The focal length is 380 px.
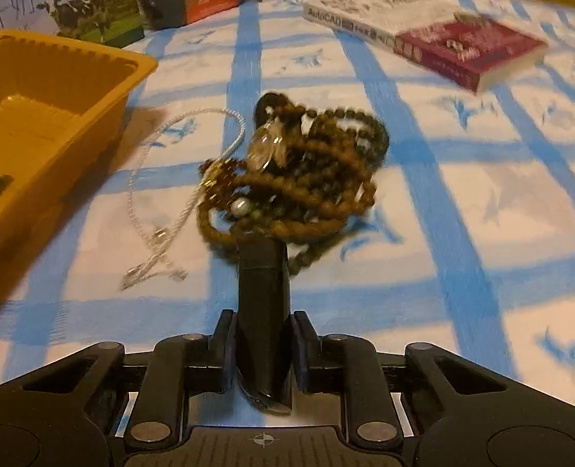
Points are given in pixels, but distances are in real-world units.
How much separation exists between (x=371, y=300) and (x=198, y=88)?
259mm

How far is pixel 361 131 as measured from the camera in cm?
26.3

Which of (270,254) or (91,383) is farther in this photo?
(270,254)

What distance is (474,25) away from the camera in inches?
14.98

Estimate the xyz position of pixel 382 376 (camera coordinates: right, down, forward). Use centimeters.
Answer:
(2.1, 3.0, 7.7)

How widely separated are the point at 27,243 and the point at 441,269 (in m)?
0.258

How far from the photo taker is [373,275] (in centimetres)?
18.9

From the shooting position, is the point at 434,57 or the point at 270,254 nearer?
the point at 270,254

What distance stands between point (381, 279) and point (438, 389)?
0.120 m

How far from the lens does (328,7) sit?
1.379 feet

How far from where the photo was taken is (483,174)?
233mm

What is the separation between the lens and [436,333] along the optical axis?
16.5 cm

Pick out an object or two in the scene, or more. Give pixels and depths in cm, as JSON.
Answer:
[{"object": "black watch strap", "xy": [264, 310], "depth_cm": 13.3}]

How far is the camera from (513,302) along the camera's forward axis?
6.70 inches

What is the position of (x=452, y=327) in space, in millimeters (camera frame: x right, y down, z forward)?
(78, 44, 166)

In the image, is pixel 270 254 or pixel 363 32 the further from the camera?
pixel 363 32

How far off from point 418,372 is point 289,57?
1.168ft

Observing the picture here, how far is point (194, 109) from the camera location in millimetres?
309
